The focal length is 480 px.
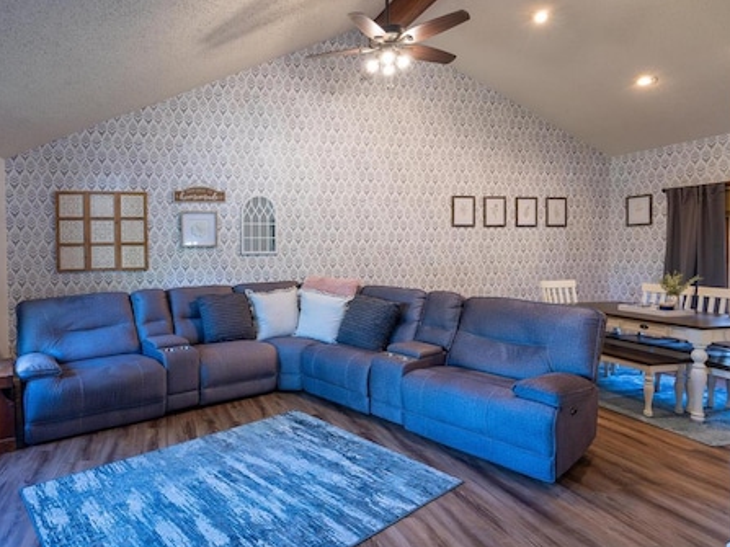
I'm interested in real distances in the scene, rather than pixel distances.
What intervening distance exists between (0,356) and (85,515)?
2.59 m

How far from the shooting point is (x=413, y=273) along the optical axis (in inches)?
240

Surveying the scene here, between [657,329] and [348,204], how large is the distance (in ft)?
10.7

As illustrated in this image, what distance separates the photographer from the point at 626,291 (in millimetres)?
7042

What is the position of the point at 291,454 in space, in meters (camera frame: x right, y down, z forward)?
(-0.49, 1.18, 3.07)

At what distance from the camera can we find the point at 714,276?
588 centimetres

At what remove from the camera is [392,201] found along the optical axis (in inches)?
234

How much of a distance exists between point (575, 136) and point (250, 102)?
4503 mm

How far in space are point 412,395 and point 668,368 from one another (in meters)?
2.05

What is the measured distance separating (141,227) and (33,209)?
954mm

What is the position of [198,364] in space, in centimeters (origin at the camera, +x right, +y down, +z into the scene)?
(-142, 78, 394)

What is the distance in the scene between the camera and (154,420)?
365 cm

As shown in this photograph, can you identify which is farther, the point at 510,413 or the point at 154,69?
the point at 154,69

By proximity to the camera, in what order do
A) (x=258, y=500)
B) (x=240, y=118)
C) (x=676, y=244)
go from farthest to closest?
(x=676, y=244) → (x=240, y=118) → (x=258, y=500)

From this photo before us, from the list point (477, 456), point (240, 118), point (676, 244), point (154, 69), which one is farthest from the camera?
point (676, 244)

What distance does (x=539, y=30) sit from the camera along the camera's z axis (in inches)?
196

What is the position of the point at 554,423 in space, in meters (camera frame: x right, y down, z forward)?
(1.03, 0.83, 2.74)

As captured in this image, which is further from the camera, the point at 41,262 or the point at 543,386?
the point at 41,262

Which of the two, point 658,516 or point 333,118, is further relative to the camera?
point 333,118

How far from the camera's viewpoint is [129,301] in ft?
14.0

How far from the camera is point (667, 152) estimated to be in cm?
647

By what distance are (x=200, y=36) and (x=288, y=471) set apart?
125 inches

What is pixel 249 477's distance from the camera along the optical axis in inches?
108
